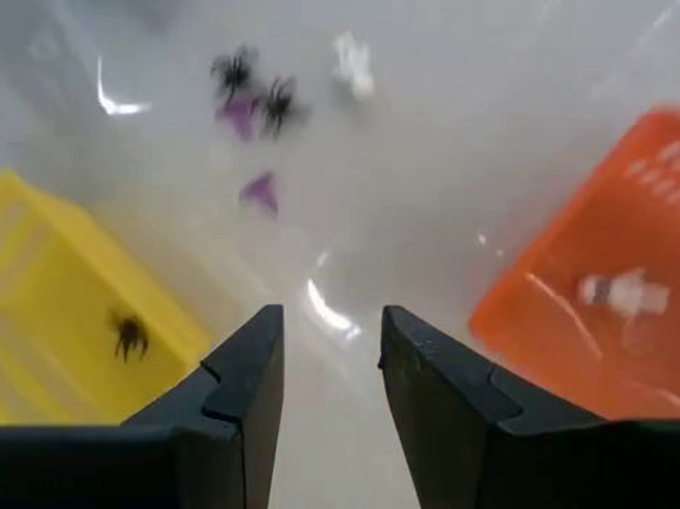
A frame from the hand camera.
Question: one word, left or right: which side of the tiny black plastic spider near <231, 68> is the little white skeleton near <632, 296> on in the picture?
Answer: right

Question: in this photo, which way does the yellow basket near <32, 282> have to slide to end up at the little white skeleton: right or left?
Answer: right

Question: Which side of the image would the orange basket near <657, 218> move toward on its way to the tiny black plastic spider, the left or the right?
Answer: left

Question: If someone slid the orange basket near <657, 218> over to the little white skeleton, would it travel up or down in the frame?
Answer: down

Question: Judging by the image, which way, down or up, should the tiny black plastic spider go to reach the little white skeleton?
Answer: down

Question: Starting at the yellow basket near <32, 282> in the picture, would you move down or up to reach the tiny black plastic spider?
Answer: up

